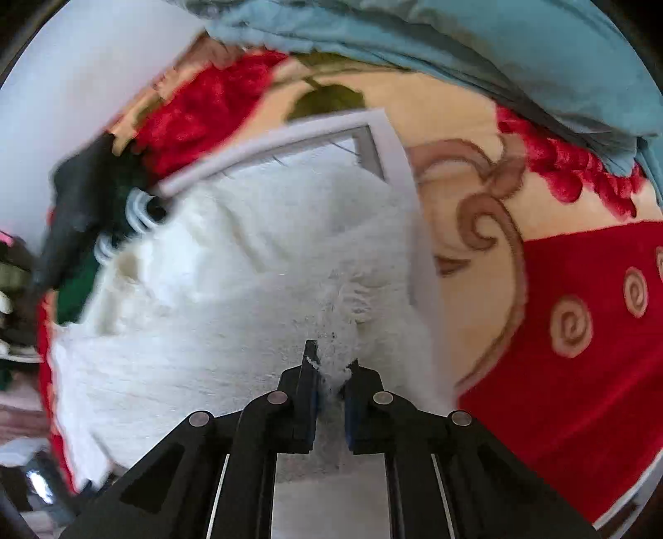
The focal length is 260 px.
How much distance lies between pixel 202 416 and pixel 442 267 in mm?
173

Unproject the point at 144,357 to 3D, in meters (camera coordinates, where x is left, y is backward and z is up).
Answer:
(0.172, -0.176, -0.077)

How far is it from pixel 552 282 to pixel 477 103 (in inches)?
7.92

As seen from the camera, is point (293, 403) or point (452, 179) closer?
point (293, 403)

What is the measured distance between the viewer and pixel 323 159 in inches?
8.36

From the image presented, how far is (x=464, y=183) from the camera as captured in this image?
0.616 feet

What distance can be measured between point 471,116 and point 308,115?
6.87 inches

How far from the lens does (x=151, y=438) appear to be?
0.150 metres

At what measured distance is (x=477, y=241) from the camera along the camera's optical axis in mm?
176

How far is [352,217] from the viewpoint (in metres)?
0.175

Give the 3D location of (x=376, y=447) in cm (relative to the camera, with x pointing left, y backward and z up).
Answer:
(-1.3, -6.6, -5.5)

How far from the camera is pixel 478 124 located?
198mm

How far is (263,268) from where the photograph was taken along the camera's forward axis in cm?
17.5

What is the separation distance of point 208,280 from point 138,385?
0.430 feet

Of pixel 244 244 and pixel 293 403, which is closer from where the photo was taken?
pixel 293 403

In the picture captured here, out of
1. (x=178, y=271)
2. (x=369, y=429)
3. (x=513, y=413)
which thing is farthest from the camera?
(x=178, y=271)

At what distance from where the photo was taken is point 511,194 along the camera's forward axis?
177mm

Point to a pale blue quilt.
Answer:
[477, 54]
